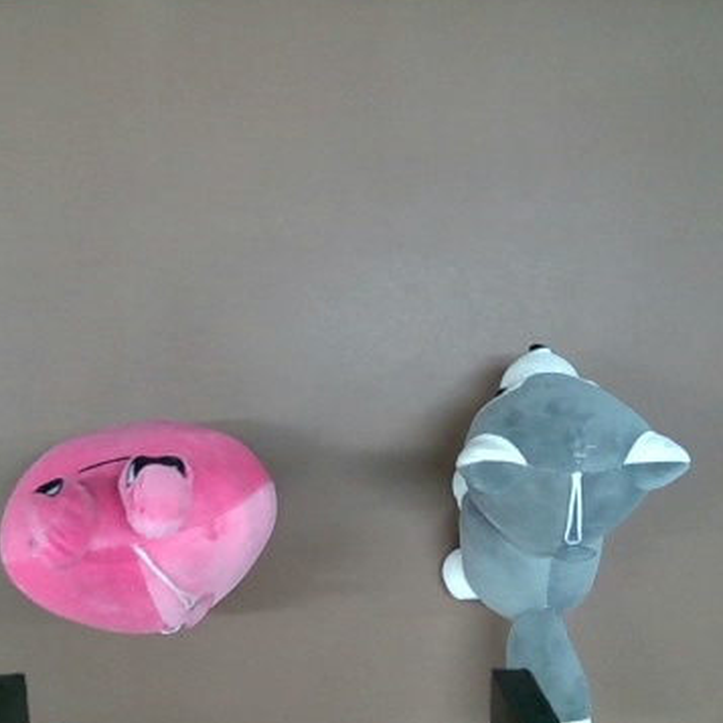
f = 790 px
> Would the pink toy @ (138, 529) be too wide for fingers opened to 8 cm? Yes or no?
Yes
> The grey-and-white plush dog @ (561, 489) stays put; if you carried the pink toy @ (138, 529) there, would you move it right or left across the image?
Right
